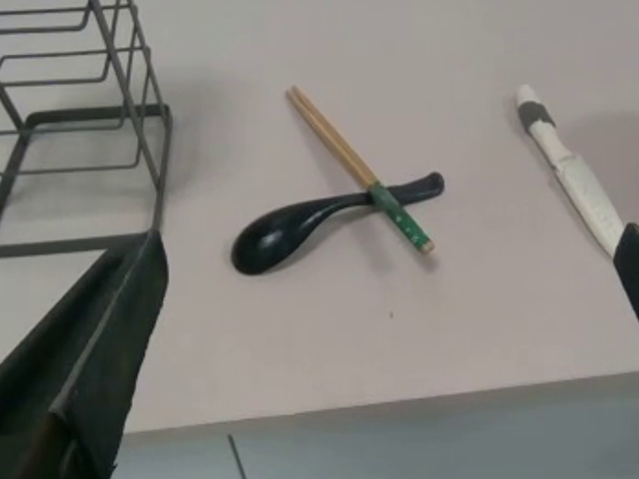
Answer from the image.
Can you estimate how far pixel column 109, row 200 is from pixel column 4, row 432, in centimetres? A rough figure will do.
Answer: 38 centimetres.
Depth to pixel column 4, row 432, please. In centimetres, please. A rough figure will do.
Answer: 8 centimetres.
Tell me the distance from the camera to pixel column 109, row 200. In centimetres, please. A rough figure will do.
Answer: 44 centimetres.
What distance separates pixel column 41, row 270 from the camera, in centimetres? A rough figure will do.
Answer: 40 centimetres.
What distance separates pixel column 327, row 382 from the camera, in centimetres? A rough figure will do.
Answer: 34 centimetres.
How far off is pixel column 483, row 87 from whoever took this picture, in centimetres? A rough figure will do.
Answer: 55 centimetres.
Now find how far pixel column 41, row 270 is from pixel column 327, row 382. In centimetres, please. A rough figure will do.
Answer: 21 centimetres.
